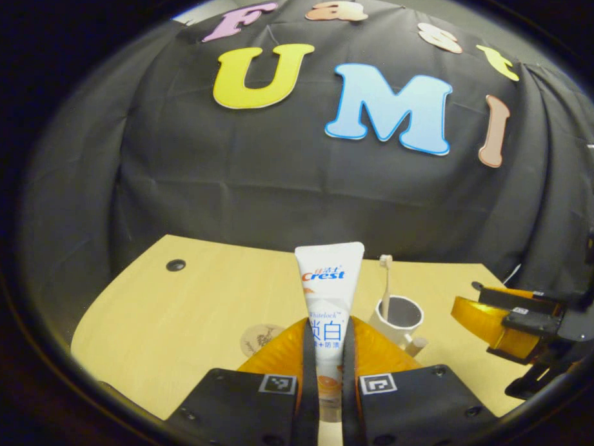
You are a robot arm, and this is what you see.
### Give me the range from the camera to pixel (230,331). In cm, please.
35.7 cm

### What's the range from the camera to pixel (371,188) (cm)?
65.3 cm

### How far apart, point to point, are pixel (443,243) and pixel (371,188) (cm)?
41.2 cm

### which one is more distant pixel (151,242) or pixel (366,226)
pixel (151,242)

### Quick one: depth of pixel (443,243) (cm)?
68.2 cm

